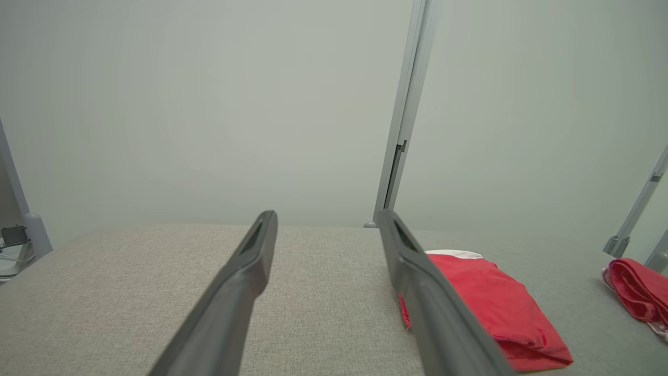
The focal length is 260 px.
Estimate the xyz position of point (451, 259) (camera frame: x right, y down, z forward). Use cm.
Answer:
(15.6, 8.0, 33.8)

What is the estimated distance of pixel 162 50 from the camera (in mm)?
547

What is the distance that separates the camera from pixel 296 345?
0.24 m

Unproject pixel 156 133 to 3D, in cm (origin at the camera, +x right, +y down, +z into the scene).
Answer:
(-42.9, -16.0, 61.2)

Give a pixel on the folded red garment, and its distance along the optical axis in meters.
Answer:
[490,303], 0.253 meters

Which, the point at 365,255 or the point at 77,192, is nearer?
the point at 365,255

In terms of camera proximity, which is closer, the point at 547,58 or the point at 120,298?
the point at 120,298

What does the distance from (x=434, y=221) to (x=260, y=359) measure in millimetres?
745

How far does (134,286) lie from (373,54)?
2.147 feet

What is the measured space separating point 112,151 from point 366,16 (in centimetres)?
69.3

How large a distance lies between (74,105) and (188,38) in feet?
1.00

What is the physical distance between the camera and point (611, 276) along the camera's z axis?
0.37 m

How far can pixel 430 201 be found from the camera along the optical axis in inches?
32.17

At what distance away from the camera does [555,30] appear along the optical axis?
2.099 ft

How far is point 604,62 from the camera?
0.68 metres

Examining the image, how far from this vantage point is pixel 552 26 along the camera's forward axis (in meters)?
0.64

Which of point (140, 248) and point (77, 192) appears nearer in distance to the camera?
point (140, 248)

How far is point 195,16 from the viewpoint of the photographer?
0.53 metres
